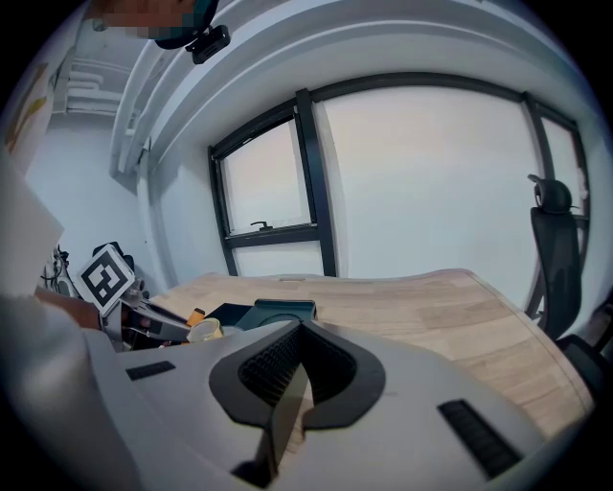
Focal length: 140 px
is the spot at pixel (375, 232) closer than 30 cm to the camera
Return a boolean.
false
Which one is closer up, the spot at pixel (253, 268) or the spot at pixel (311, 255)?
the spot at pixel (311, 255)
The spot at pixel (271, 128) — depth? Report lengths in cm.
75.9 cm
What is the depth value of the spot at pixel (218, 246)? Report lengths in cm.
106.1 cm
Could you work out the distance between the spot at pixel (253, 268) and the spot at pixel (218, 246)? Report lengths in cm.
32.9 cm
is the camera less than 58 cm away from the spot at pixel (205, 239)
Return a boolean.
false
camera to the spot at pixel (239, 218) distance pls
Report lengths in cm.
106.4 cm
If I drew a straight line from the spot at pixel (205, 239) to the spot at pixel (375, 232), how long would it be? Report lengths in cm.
115.9 cm
